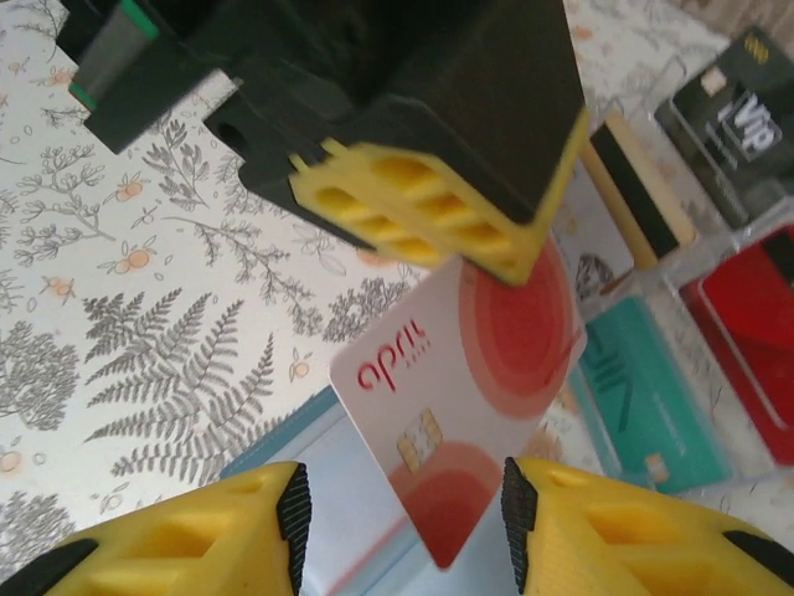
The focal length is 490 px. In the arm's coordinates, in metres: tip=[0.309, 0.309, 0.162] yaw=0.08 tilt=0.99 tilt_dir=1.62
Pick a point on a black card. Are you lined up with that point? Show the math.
Black card: at (732, 112)
Where the gripper would land if it went straight down: (406, 483)
Error right in the picture ≈ 0.164 m
Error up in the picture ≈ 0.176 m
Picture right, in the arm's axes = (cos(yaw), sin(yaw)) = (cos(0.08), sin(0.08)) = (0.997, 0.080)
Picture up, in the arm's axes = (-sin(yaw), cos(yaw)) = (-0.080, 0.997)
Move = error right × picture right + error up × picture up = 0.164 × (0.997, 0.080) + 0.176 × (-0.080, 0.997) = (0.149, 0.189) m
Target = tip + move = (0.309, 0.309) + (0.149, 0.189) = (0.458, 0.498) m
Length of the move = √(0.149² + 0.189²) = 0.241 m
Lined up (within 0.02 m)? 0.241 ≥ 0.02, so no
